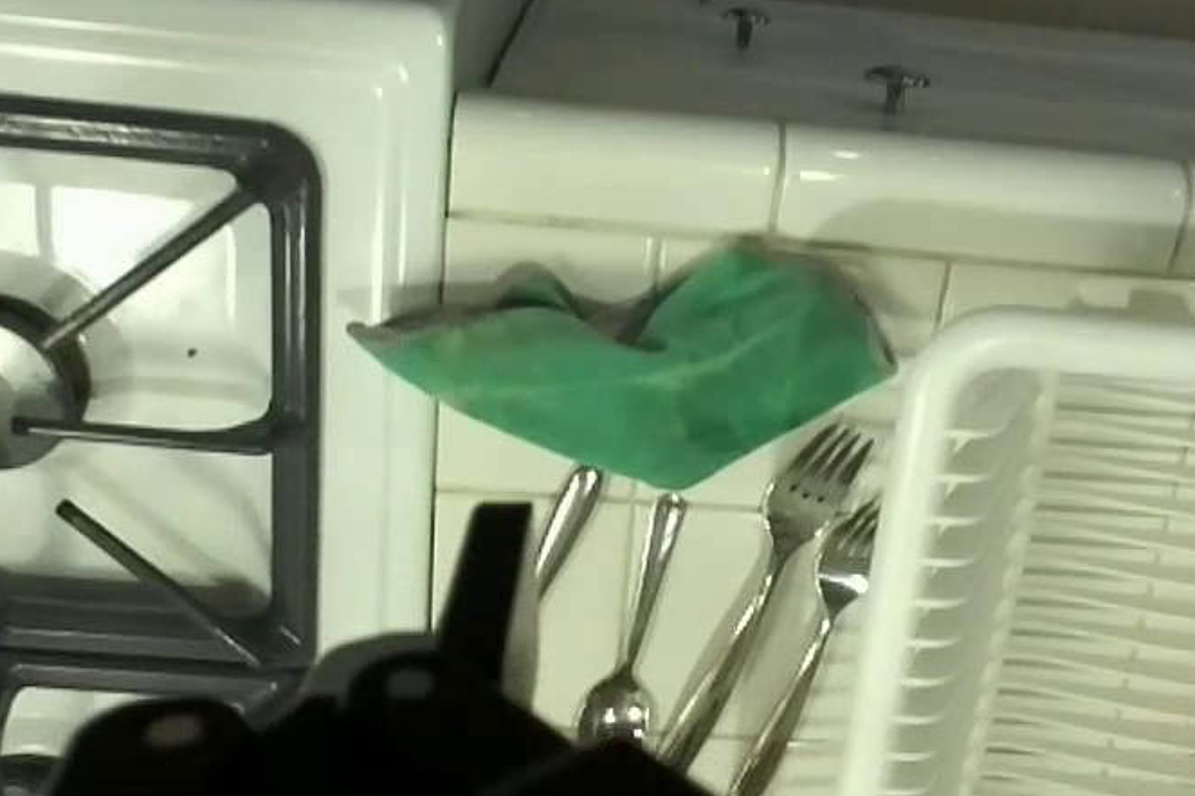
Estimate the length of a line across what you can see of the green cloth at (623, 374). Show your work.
Physical size ≈ 16.3 cm
Opposite edges: (441, 399), (887, 340)
Apparent size = √((887 − 441)² + (399 − 340)²) = 450 px
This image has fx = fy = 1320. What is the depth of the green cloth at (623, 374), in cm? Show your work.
Distance from the camera = focal length × physical size ÷ apparent size = 1320 × 16.3 ÷ 450 = 47.8 cm
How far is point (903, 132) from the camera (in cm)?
48.5
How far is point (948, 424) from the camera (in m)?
0.395
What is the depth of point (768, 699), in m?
0.574
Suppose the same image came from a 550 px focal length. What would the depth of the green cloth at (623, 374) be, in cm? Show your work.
Distance from the camera = focal length × physical size ÷ apparent size = 550 × 16.3 ÷ 450 = 19.9 cm
